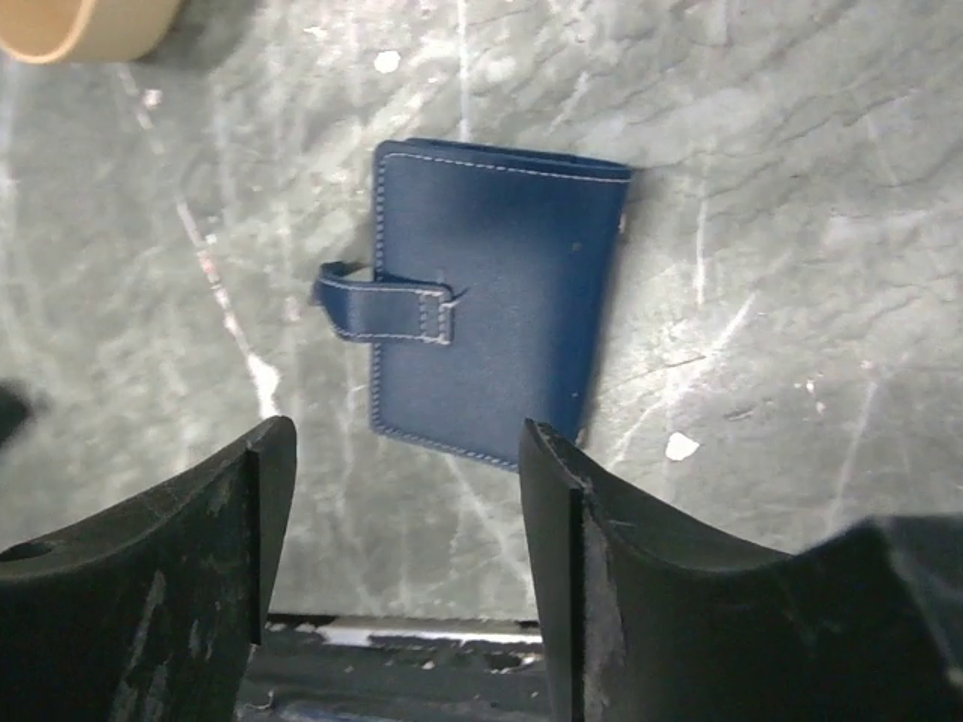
1. The card holder seen at (x=474, y=309) closer than 3cm to the fingertips? Answer yes or no.
No.
